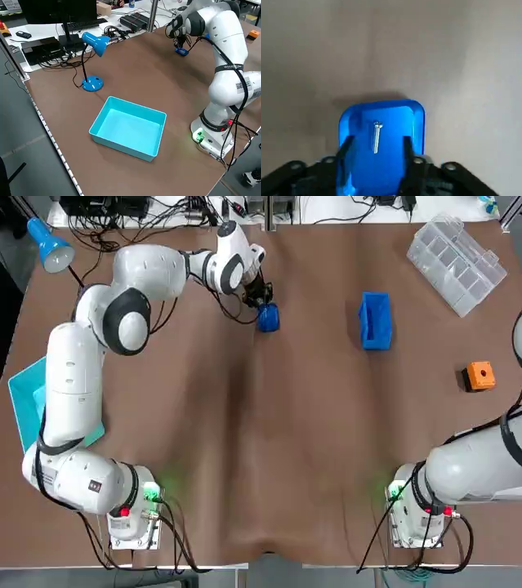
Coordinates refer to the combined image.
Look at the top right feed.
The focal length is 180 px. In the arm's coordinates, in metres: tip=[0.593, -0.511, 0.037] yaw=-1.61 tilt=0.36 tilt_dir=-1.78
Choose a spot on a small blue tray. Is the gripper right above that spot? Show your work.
Small blue tray: pixel (398, 114)
Spot straight below the gripper: (371, 131)
Error right in the image: about 0.028 m
Error up in the image: about 0.014 m
Image right, in the arm's axes = (cos(yaw), sin(yaw)) = (cos(-1.61), sin(-1.61)) = (-0.039, -0.999)
Image up, in the arm's axes = (-sin(yaw), cos(yaw)) = (0.999, -0.039)
Move = error right * image right + error up * image up = 0.028 * (-0.039, -0.999) + 0.014 * (0.999, -0.039) = (0.013, -0.029) m
Target = tip + move = (0.593, -0.511) + (0.013, -0.029) = (0.606, -0.540) m
Distance to move = sqrt(0.013^2 + (-0.029)^2) = 0.032 m
Lined up (within 0.02 m)? 0.032 >= 0.02, so no
